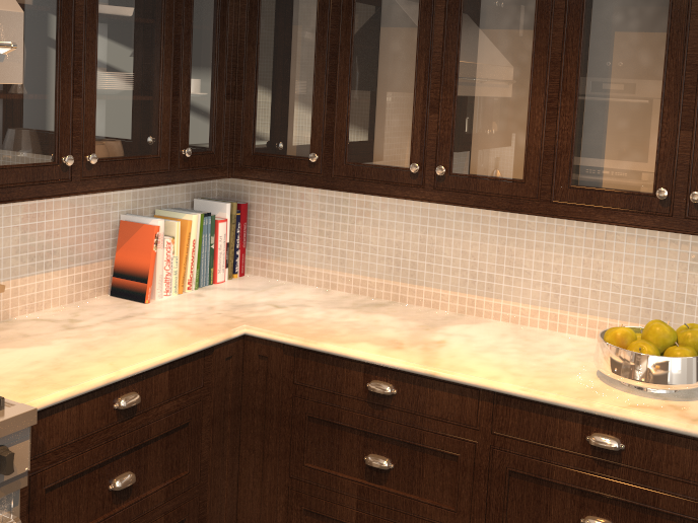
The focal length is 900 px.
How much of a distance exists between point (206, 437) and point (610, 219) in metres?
1.41

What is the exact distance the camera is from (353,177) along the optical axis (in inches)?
120

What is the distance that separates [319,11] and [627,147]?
1134mm

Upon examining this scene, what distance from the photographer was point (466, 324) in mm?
3102

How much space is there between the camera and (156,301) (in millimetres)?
3190

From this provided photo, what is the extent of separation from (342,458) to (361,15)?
1433 millimetres

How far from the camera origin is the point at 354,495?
285cm

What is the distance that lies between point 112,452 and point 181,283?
90cm

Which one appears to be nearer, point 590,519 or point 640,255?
point 590,519

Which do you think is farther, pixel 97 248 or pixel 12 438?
pixel 97 248

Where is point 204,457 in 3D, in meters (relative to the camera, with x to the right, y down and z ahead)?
(-0.45, 0.61, 2.89)

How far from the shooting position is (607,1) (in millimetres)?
2529

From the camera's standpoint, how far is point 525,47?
2671 mm

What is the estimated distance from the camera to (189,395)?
2.78 metres

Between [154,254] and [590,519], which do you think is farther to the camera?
[154,254]

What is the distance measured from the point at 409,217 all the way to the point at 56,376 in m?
1.41

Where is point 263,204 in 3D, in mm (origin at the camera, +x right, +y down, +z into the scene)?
(-345, -231, 3599)

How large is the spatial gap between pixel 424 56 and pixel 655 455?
1362 mm

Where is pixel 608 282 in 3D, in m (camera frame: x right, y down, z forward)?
(0.85, 0.07, 2.96)

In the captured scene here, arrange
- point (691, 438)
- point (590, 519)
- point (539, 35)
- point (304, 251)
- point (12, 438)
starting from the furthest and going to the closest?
point (304, 251), point (539, 35), point (590, 519), point (691, 438), point (12, 438)

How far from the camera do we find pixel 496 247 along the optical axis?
3.13 metres

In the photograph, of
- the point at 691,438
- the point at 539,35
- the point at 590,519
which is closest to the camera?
the point at 691,438

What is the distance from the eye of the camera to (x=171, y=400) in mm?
2711
